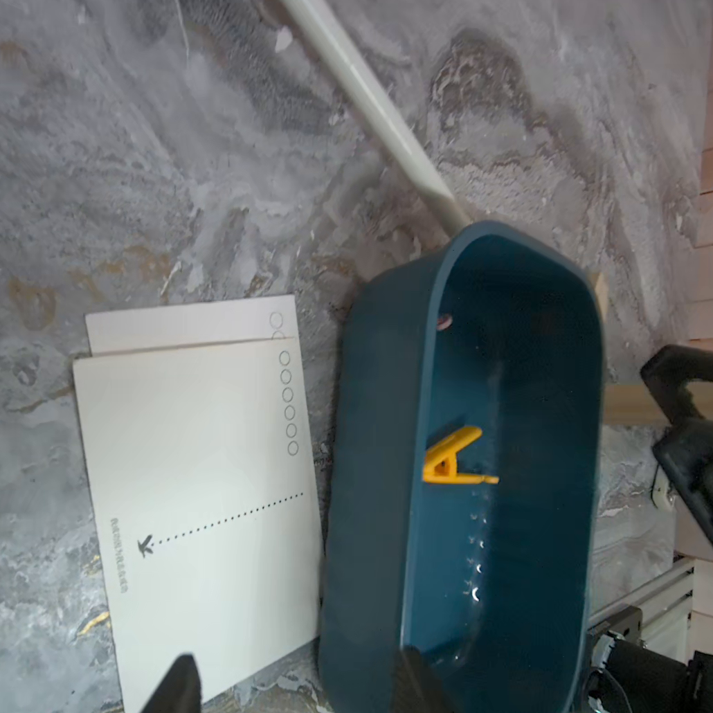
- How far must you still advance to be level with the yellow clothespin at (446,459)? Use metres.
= 0.166
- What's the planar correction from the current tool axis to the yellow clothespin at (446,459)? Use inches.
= right: 3.4, down: 2.4
